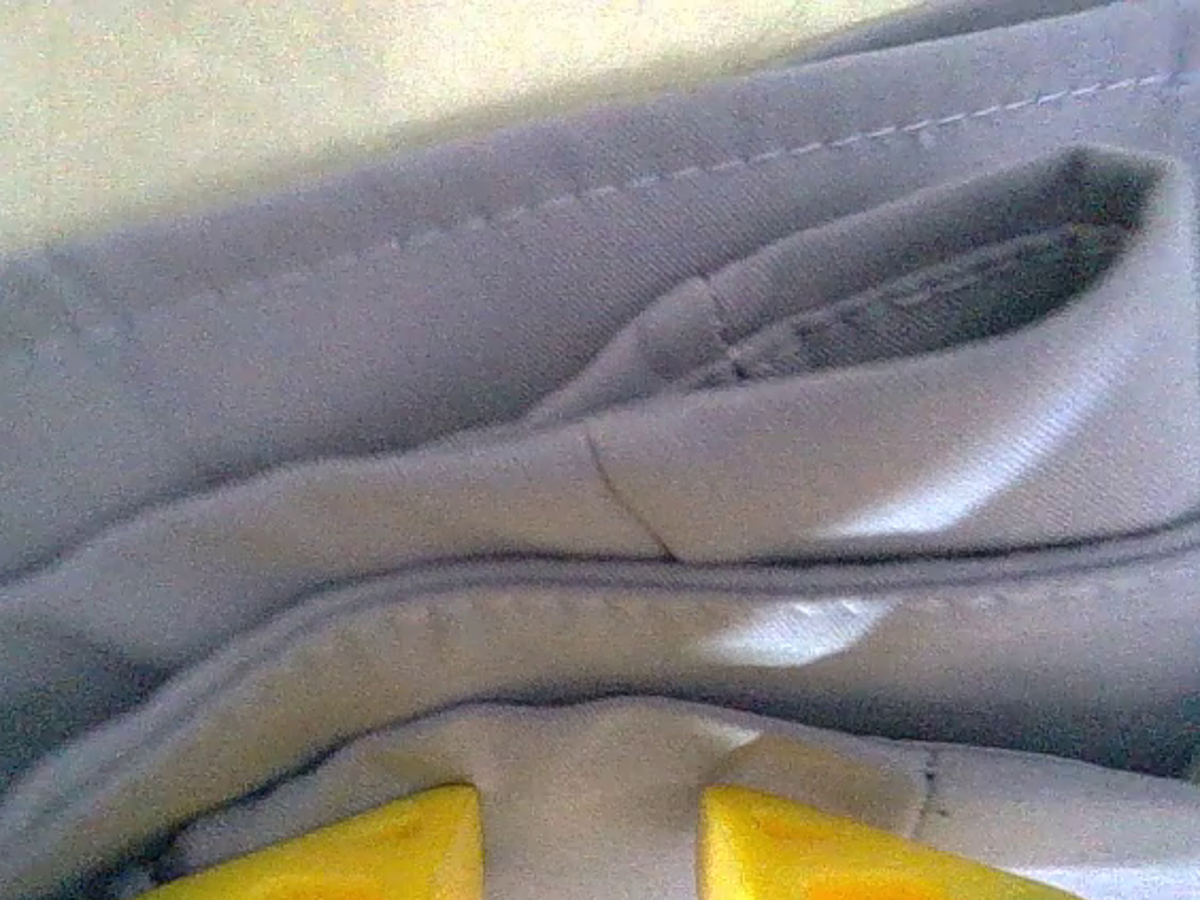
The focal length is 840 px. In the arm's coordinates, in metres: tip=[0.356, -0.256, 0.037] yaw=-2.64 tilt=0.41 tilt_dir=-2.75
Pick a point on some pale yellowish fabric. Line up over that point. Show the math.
Pale yellowish fabric: at (69, 115)
Where the gripper would land: (590, 829)
Error right in the picture: about -0.034 m
Error up in the picture: about 0.072 m
Picture right, in the arm's axes = (cos(yaw), sin(yaw)) = (cos(-2.64), sin(-2.64)) = (-0.877, -0.481)
Picture up, in the arm's axes = (-sin(yaw), cos(yaw)) = (0.481, -0.877)
Move = error right * picture right + error up * picture up = -0.034 * (-0.877, -0.481) + 0.072 * (0.481, -0.877) = (0.064, -0.047) m
New position = tip + move = (0.356, -0.256) + (0.064, -0.047) = (0.420, -0.303) m
Distance to move = sqrt(0.064^2 + (-0.047)^2) = 0.079 m
Lined up already (within 0.02 m)? 0.079 >= 0.02, so no
